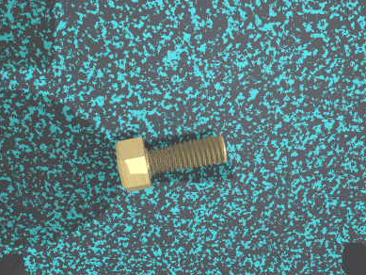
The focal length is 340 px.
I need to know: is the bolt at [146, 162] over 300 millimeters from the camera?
no
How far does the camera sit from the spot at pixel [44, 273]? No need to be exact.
200 millimeters
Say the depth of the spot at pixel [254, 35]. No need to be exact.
184 millimeters
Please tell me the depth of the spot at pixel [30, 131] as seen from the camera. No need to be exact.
181 millimeters
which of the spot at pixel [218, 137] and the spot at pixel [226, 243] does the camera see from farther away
the spot at pixel [226, 243]
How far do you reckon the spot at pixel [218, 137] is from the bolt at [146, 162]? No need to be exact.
40 millimeters
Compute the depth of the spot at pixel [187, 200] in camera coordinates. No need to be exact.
200 millimeters
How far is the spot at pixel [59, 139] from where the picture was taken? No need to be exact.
183 millimeters
